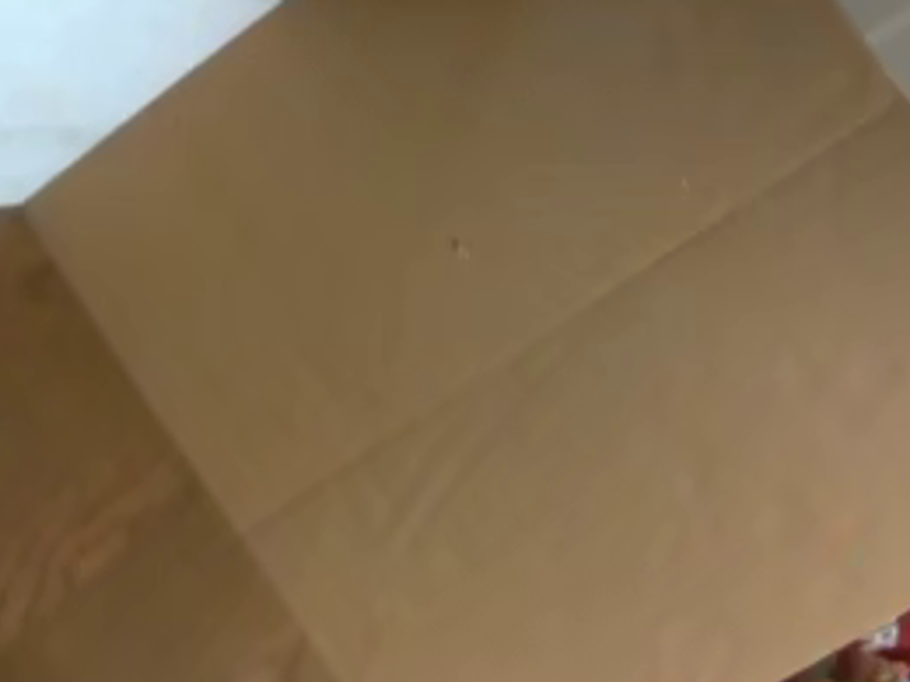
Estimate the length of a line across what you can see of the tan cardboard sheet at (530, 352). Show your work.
Actual span ≈ 76.2 cm
Edge pixels: (253, 542), (898, 103)
Apparent span = √((898 - 253)² + (542 - 103)²) = 780 px
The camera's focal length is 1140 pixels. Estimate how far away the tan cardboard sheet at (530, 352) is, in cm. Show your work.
Distance = focal length · actual span / apparent span = 1140 · 76.2 / 780 = 111.4 cm
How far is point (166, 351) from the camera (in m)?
1.185
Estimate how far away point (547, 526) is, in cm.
112.9
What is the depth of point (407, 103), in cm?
109.5
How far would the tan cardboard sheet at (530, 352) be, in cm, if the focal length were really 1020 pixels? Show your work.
Distance = focal length · actual span / apparent span = 1020 · 76.2 / 780 = 99.6 cm
